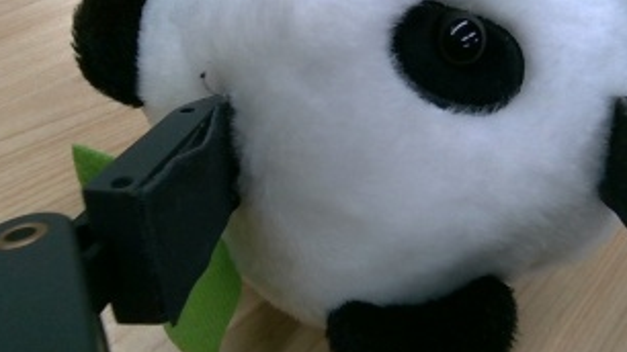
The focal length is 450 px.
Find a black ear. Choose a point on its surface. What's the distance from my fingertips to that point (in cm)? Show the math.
Where the fingertips would meet: pixel (416, 120), depth ≈ 11.2 cm
Black ear: pixel (107, 21), depth ≈ 10.3 cm
Forward = object depth − fingertip depth = 10.3 − 11.2 = -0.9 cm
Right of the fingertips ≈ -7.3 cm
Down from the fingertips ≈ -2.3 cm
Total distance = √(forward² + right² + down²) = √((-0.9)² + (-7.3)² + (-2.3)²) = 7.7 cm
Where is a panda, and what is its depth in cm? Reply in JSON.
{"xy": [421, 13], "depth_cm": 8.0}
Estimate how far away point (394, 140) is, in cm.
7.8
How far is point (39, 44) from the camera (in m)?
0.18
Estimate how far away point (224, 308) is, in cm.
13.4
